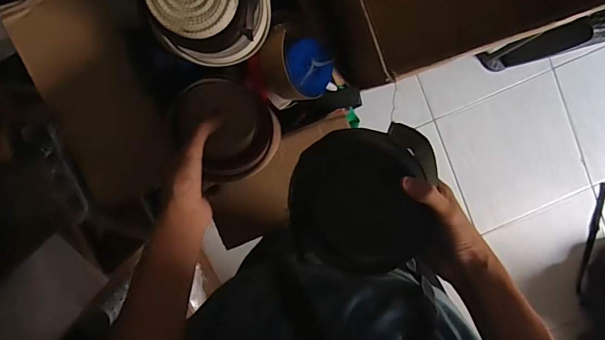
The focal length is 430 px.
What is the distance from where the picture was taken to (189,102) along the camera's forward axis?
1.545 ft

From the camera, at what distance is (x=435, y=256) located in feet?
1.382

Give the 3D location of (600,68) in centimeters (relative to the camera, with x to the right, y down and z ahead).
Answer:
(89.7, -30.5, 128.3)

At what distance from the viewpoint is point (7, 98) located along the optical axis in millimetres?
619

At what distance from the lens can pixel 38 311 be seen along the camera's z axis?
0.377 metres

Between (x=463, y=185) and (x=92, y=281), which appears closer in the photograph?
(x=92, y=281)

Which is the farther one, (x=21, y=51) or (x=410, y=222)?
(x=21, y=51)

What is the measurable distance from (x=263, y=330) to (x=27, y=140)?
42.0 cm

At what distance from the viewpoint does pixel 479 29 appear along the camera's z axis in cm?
78.2

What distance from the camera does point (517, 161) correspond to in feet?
4.415

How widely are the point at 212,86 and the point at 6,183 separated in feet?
1.082

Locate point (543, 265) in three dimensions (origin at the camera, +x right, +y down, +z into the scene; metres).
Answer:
(0.784, 0.310, 1.387)

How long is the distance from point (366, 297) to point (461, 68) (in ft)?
3.415

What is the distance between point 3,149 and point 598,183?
5.056 feet

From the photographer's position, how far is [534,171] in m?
1.351

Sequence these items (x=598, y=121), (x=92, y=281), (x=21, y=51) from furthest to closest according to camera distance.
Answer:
(x=598, y=121) > (x=21, y=51) > (x=92, y=281)

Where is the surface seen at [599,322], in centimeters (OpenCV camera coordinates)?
(92.8, 47.8, 133.2)

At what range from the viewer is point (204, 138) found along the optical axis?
0.440 meters

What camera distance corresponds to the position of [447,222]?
1.286 ft

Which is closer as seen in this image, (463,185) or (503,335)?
(503,335)

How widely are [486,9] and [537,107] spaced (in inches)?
26.59

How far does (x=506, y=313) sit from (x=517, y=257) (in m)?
1.149

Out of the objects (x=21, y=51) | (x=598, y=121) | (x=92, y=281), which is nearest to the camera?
(x=92, y=281)
